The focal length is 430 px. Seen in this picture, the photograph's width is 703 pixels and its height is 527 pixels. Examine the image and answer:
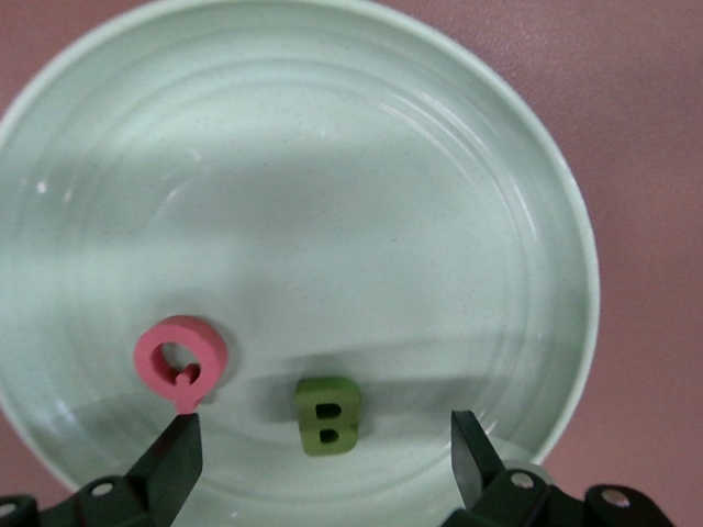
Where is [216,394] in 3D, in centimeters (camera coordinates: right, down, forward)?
(-5.3, 5.0, 16.4)

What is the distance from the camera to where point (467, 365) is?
15.9 cm

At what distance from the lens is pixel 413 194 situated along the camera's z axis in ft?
0.464

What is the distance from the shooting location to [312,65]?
0.126 metres

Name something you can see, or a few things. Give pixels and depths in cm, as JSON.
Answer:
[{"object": "mint green plate", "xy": [330, 166], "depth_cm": 14.0}]

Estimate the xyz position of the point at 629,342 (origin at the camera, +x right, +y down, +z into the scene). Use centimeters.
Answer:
(10.4, 2.9, 15.9)

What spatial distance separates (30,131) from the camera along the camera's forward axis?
0.118 meters

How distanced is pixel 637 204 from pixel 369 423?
0.412 feet

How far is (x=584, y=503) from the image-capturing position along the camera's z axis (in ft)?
0.322

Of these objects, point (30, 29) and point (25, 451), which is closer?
point (30, 29)

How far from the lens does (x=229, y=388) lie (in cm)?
16.3

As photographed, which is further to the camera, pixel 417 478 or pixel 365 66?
pixel 417 478

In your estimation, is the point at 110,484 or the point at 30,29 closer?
the point at 110,484

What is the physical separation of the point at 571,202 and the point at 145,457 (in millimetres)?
140

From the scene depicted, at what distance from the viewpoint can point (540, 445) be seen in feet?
0.475

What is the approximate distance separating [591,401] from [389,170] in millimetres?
122

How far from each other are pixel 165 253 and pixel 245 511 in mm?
109

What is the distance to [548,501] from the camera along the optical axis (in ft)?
0.322
